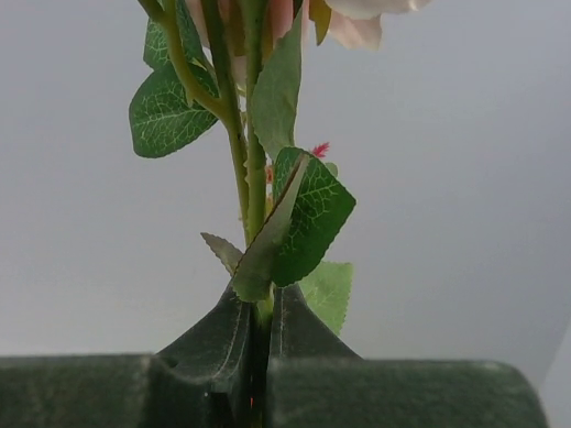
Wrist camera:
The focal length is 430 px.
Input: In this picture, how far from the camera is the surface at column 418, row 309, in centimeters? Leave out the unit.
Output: 59.6
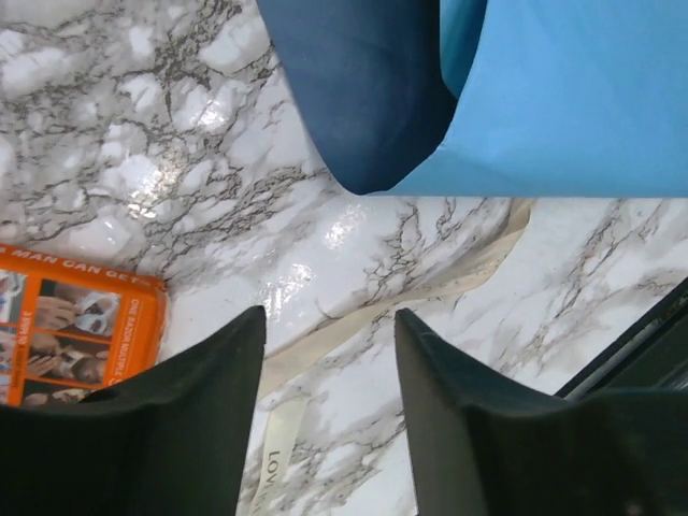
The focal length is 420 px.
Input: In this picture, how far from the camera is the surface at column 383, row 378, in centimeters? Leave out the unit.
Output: 32.3
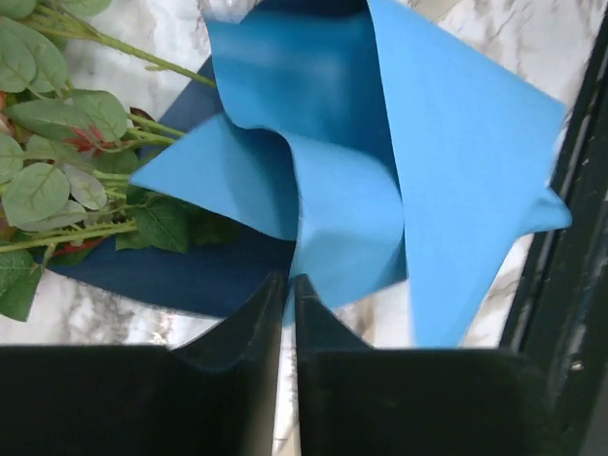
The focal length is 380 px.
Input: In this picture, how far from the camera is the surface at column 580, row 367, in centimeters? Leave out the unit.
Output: 44.4
